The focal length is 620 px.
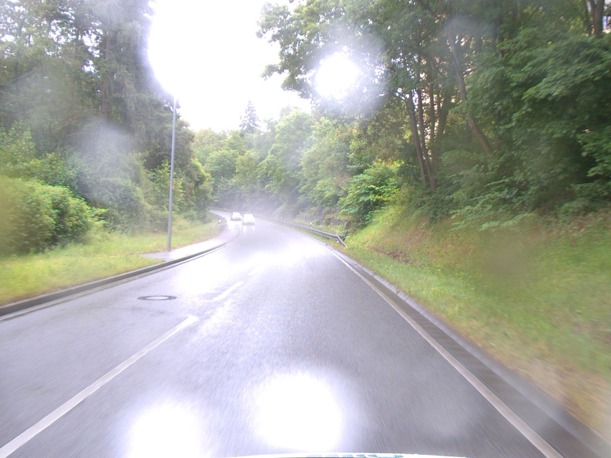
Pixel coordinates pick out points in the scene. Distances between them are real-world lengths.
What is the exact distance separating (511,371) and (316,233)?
5003 cm

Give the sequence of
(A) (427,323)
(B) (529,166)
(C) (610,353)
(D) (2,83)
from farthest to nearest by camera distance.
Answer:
(D) (2,83)
(B) (529,166)
(A) (427,323)
(C) (610,353)

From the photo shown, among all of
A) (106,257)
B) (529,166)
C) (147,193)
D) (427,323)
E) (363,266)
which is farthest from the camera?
(147,193)

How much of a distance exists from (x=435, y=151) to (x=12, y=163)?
2292 centimetres

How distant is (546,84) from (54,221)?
675 inches

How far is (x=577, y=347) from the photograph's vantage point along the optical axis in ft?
22.1

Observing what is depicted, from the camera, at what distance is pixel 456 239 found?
23.6 metres

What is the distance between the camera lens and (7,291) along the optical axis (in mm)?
11048

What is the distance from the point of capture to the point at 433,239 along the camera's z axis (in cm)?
2582

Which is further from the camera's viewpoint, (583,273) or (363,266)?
(363,266)

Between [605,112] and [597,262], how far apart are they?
4.48m

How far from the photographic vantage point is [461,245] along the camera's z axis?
22.5 m

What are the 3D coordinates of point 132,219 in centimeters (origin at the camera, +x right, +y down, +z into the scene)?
(-1195, -65, 4305)

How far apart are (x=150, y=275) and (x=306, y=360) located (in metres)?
11.2

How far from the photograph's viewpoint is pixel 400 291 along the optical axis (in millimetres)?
14113

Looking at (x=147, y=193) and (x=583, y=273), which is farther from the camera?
(x=147, y=193)

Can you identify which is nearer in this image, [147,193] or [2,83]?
[2,83]

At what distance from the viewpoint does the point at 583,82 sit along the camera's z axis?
14.7 m

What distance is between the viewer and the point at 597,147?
48.0 feet

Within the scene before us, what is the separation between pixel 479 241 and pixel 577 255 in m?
7.67

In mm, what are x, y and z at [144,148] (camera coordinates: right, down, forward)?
(-13233, -6323, 50972)

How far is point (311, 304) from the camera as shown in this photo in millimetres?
11818

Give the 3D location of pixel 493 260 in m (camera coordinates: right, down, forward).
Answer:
(5.37, 0.86, 17.45)
